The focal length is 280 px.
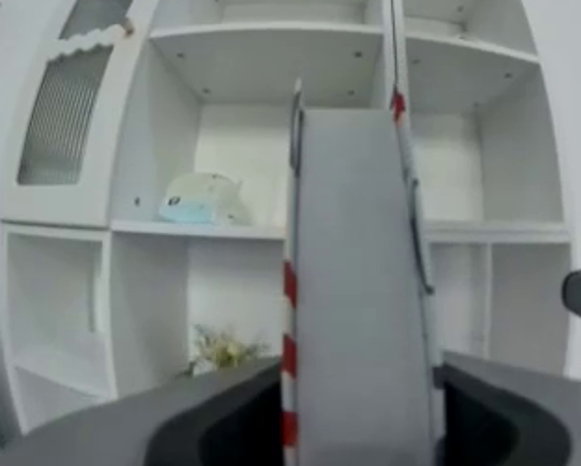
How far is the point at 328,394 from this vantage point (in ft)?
0.247

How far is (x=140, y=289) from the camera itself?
460mm

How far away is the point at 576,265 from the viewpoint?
30.2cm

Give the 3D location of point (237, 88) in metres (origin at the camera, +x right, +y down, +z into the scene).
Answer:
(-0.123, -0.310, 0.571)

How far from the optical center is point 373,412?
0.071m

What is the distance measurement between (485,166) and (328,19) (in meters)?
0.553

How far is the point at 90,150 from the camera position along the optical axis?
38.8 centimetres

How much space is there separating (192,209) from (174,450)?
0.443m

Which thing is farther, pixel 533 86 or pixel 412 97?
pixel 412 97

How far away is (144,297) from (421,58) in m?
0.632

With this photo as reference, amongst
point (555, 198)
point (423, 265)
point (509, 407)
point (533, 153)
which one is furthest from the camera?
point (533, 153)

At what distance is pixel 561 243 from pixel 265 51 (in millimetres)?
599

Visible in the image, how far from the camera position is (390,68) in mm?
353

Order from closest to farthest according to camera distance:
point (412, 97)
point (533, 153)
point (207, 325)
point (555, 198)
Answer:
point (555, 198) → point (533, 153) → point (412, 97) → point (207, 325)

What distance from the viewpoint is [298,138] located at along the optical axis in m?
0.099

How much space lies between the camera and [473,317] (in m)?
0.544

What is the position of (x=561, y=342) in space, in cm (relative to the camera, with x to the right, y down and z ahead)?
(42.1, 18.6, 31.0)

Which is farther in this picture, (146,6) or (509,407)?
(146,6)

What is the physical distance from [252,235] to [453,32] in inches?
30.14

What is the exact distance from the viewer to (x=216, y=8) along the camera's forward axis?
61.3 centimetres

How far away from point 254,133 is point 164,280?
0.365m

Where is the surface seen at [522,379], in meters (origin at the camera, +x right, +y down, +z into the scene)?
(0.064, 0.044, 0.059)
